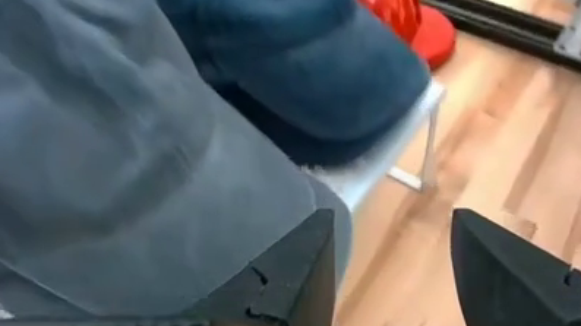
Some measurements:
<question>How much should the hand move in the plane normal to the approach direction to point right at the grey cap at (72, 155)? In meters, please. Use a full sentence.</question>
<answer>To line the gripper up with the grey cap at (72, 155) in its own frame, it should move 0.139 meters left and 0.023 meters down.</answer>
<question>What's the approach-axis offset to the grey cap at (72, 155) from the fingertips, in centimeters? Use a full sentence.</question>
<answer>For the fingertips to be even with the grey cap at (72, 155), the arm must advance 10.5 centimeters.</answer>
